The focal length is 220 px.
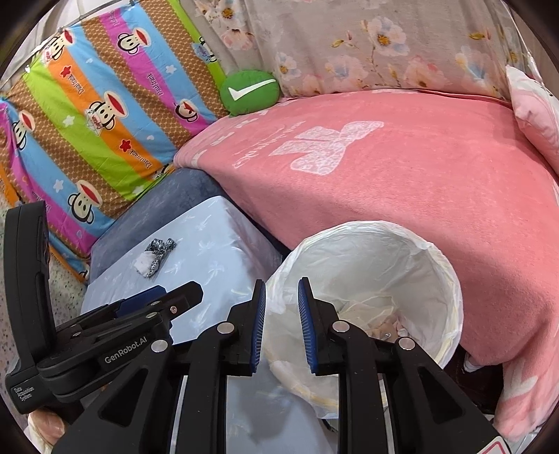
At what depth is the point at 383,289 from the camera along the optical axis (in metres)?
0.368

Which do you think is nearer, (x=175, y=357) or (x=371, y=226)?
(x=175, y=357)

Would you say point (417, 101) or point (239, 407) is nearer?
point (239, 407)

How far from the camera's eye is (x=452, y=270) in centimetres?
19.4

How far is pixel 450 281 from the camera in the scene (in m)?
0.190

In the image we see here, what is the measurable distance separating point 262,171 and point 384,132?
30.4 centimetres

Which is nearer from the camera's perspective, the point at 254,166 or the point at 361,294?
the point at 361,294

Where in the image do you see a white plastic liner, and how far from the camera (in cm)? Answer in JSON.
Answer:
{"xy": [367, 227], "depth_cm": 29.8}

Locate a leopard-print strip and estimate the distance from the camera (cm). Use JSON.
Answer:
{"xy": [159, 255], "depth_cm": 44.8}

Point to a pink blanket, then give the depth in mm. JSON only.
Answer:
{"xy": [419, 182], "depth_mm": 283}

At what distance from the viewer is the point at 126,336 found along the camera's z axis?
7.6cm

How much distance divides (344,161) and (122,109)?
106.3 centimetres

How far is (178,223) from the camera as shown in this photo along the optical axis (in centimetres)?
56.6

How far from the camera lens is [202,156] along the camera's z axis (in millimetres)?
792

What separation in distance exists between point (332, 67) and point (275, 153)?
2.082 ft

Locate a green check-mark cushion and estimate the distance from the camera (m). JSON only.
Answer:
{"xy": [250, 92], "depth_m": 1.030}

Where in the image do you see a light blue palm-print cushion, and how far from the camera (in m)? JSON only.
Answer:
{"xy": [217, 244], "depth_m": 0.424}

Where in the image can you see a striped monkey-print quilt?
[105, 105]

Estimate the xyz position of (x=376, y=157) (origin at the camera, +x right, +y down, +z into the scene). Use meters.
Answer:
(0.183, -0.149, 0.368)

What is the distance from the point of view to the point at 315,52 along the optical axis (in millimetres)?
713

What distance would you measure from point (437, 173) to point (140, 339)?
1.353 feet

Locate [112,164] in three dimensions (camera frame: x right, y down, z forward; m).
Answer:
(-0.835, -0.350, 0.786)

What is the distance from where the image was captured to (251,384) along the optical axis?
8.30 inches
